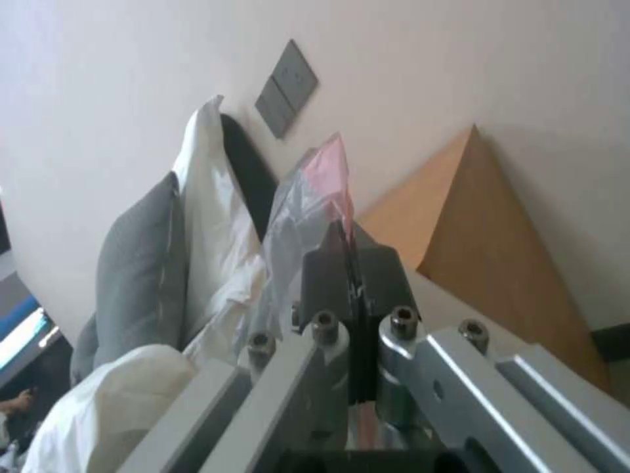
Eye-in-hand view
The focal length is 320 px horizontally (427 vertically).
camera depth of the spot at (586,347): 56 cm
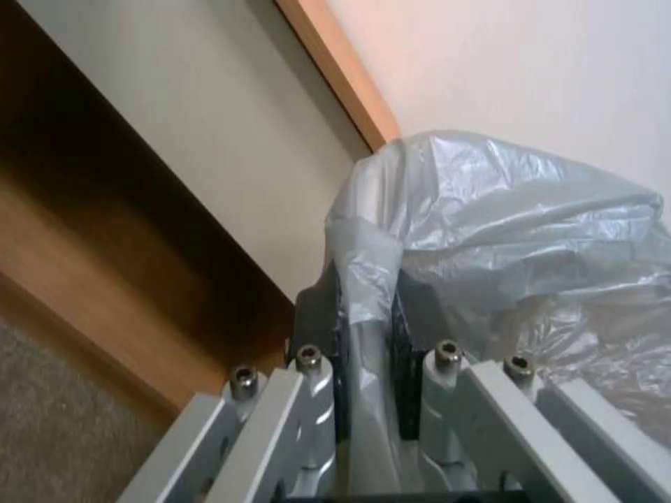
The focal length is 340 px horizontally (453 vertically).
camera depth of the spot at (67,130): 51 cm
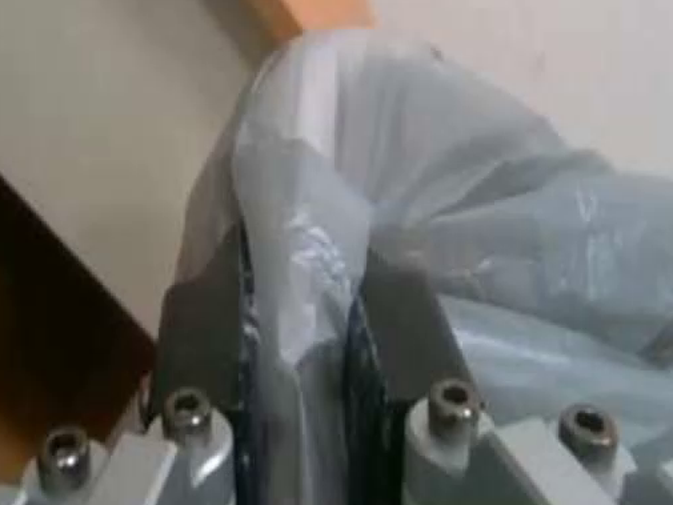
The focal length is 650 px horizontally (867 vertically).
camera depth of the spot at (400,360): 11 cm
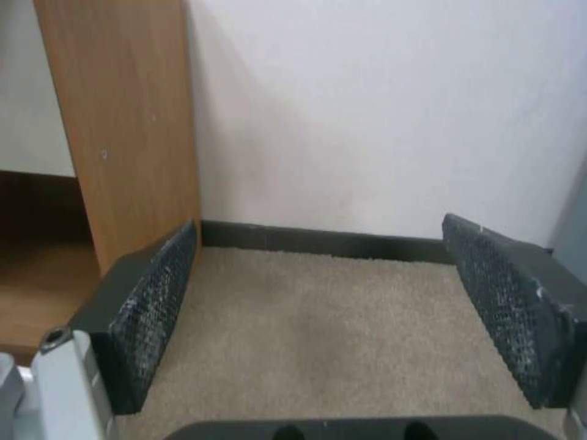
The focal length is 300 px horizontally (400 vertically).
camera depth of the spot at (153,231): 48 cm
